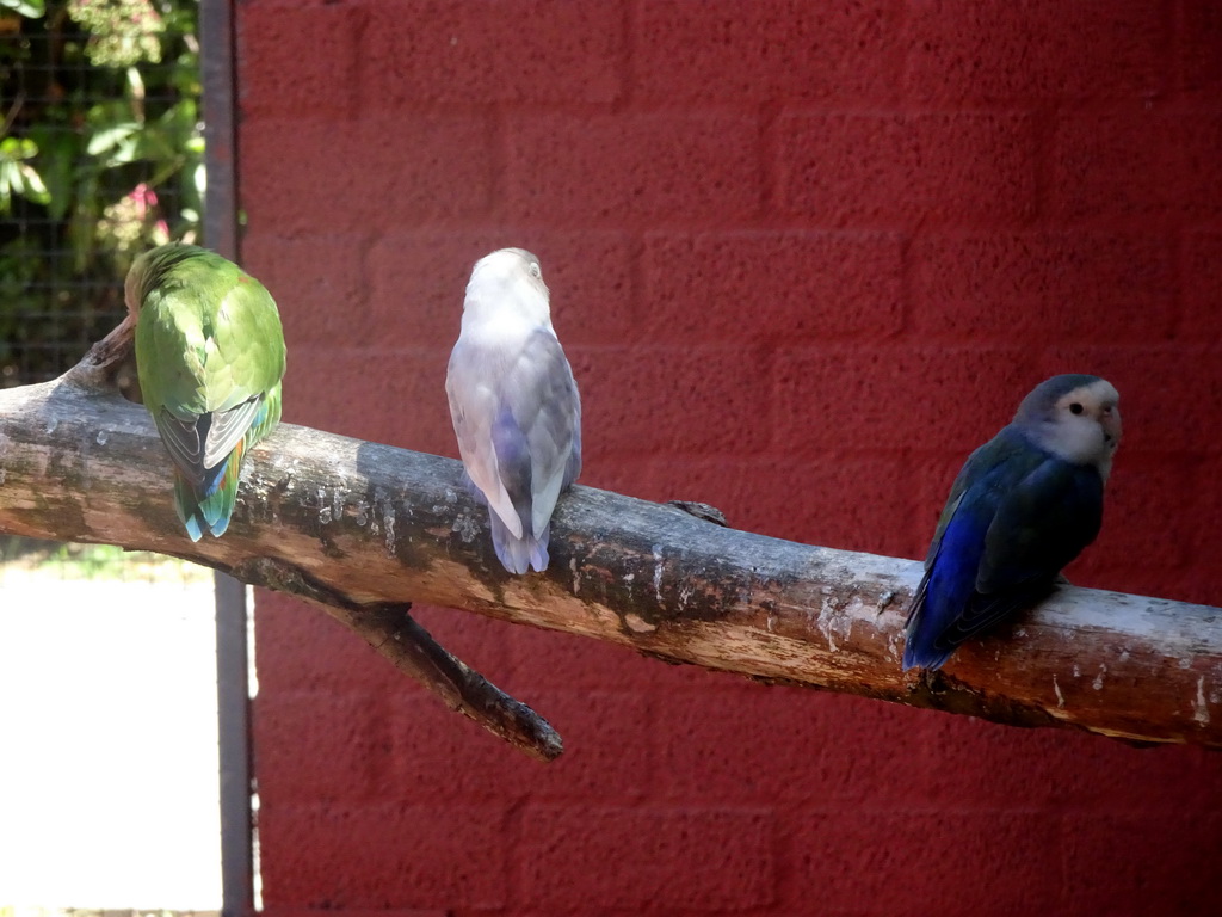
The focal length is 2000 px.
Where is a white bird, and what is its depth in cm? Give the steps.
Position in the image: (514, 405)
Opposite edges: (503, 248), (526, 568)
Span in pixels = √((526 − 503)² + (568 − 248)²) = 321 px
Actual span ≈ 14.2 cm
Distance = focal length × actual span / span in pixels = 2000 × 14.2 / 321 = 88.5 cm
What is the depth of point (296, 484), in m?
0.917
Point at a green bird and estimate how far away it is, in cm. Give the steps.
Position in the image: (205, 370)
Opposite edges: (193, 246), (220, 535)
Span in pixels = √((220 − 193)² + (535 − 246)²) = 290 px
Actual span ≈ 13.7 cm
Distance = focal length × actual span / span in pixels = 2000 × 13.7 / 290 = 94.5 cm
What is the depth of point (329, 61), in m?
1.212
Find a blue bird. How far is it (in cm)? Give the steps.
Position in the image: (1016, 516)
Opposite edges: (911, 668), (1104, 379)
Span in pixels = √((1104 − 911)² + (668 − 379)²) = 348 px
Actual span ≈ 14.6 cm
Distance = focal length × actual span / span in pixels = 2000 × 14.6 / 348 = 83.9 cm
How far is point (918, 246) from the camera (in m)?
1.215
